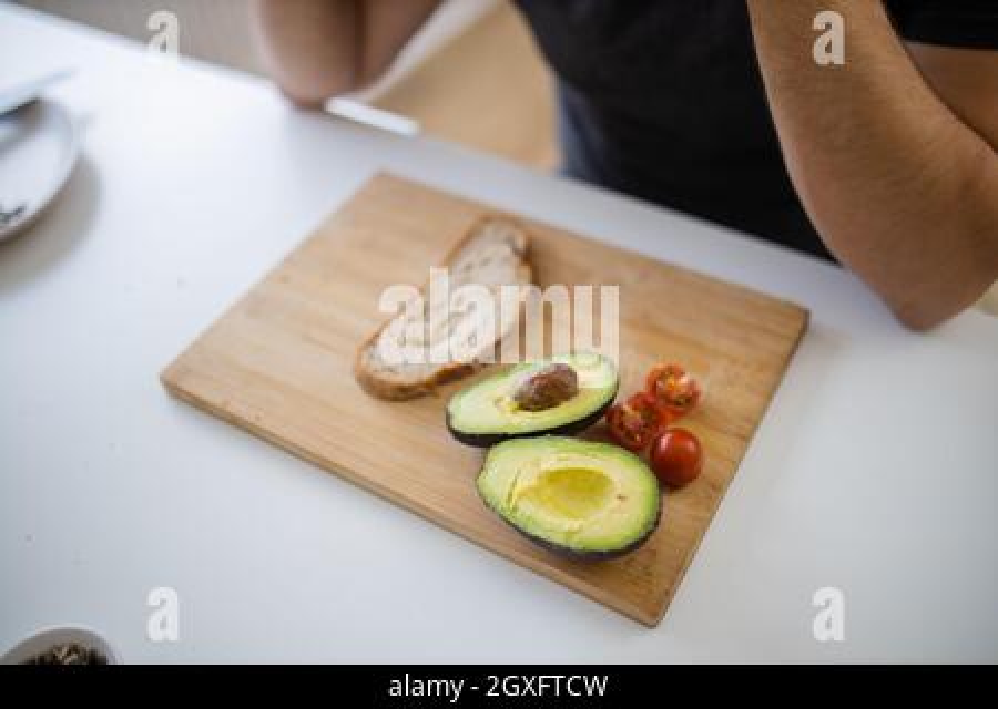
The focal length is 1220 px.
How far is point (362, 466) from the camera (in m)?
0.631
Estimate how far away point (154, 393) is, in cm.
68.7
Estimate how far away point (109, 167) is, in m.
0.849
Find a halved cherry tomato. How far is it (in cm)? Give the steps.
Position in the image: (637, 422)
Edges: (610, 435), (662, 408)
Size in the image = sqrt((662 - 610)**2 + (435 - 408)**2) = 59 px
Real size ~ 3.0 cm
Depth = focal length * real size / size in the image = 1220 * 3.0 / 59 = 62.0 cm
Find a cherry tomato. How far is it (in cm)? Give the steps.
Position in the image: (677, 457)
Edges: (677, 428), (677, 486)
Size in the image = 486 - 428 = 58 px
Real size ~ 2.9 cm
Depth = focal length * real size / size in the image = 1220 * 2.9 / 58 = 61.0 cm
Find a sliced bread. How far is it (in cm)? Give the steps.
Position in the image: (415, 322)
Edges: (378, 395), (526, 233)
Size in the image = sqrt((526 - 378)**2 + (395 - 233)**2) = 219 px
Real size ~ 12.7 cm
Depth = focal length * real size / size in the image = 1220 * 12.7 / 219 = 70.7 cm
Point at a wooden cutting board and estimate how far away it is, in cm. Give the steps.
Position in the image: (411, 437)
Edges: (202, 335), (761, 415)
Size in the image = sqrt((761 - 202)**2 + (415 - 335)**2) = 565 px
Real size ~ 31.8 cm
Depth = focal length * real size / size in the image = 1220 * 31.8 / 565 = 68.7 cm
